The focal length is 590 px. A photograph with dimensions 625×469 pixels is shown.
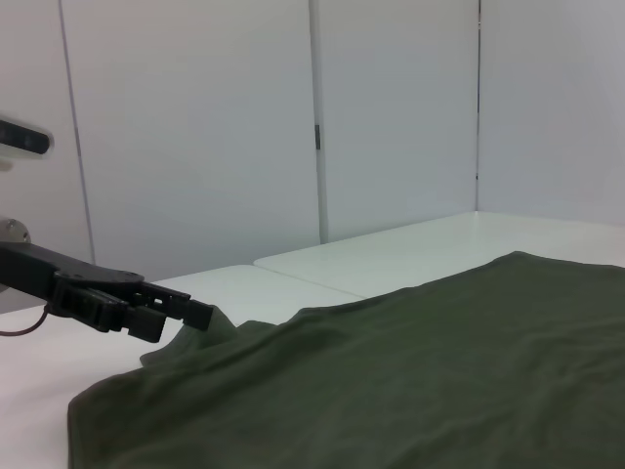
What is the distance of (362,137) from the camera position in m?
1.120

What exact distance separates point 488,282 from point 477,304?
0.097 meters

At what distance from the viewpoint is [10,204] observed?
795 mm

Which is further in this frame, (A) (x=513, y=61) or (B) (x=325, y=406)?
(A) (x=513, y=61)

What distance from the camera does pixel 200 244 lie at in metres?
0.964

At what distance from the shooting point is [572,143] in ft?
3.689

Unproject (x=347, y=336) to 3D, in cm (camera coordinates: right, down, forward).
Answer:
(2.9, 10.2, 60.0)

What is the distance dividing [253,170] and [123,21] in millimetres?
297

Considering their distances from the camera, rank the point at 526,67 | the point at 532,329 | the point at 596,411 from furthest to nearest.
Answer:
the point at 526,67 > the point at 532,329 > the point at 596,411

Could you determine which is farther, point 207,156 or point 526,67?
point 526,67

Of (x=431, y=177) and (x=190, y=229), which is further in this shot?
(x=431, y=177)

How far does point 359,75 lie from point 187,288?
0.522 m

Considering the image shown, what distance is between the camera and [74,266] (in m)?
0.457

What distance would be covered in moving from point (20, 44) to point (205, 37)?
26.0 cm

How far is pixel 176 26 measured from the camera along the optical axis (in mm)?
885

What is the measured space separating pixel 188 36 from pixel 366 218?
1.555 feet

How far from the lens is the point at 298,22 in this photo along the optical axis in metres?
1.000

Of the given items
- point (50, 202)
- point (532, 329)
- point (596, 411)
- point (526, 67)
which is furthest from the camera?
point (526, 67)

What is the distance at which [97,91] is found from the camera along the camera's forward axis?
83.7 cm

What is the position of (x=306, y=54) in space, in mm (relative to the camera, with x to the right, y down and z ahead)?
(-22, -312, 1019)

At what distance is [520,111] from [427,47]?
0.754ft

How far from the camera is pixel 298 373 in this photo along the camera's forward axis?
1.676 feet

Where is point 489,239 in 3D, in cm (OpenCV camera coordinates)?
(30.2, 0.7, 104.8)
